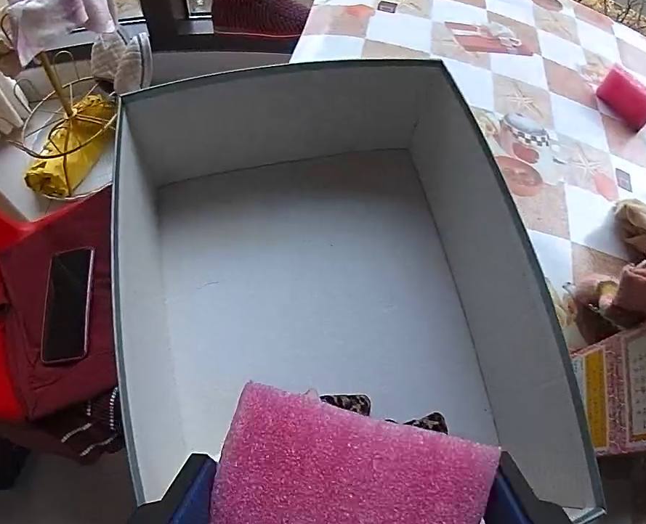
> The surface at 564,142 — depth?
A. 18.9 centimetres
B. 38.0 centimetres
B.
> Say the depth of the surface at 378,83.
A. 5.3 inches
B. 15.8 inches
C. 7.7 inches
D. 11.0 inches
D.
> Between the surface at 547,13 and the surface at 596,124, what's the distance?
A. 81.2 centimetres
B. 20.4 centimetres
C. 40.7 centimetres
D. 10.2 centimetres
B.
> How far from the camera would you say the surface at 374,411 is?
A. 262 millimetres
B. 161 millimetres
A.
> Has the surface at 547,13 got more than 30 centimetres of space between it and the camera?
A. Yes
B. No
A.
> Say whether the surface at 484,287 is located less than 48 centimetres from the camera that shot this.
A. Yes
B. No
A.
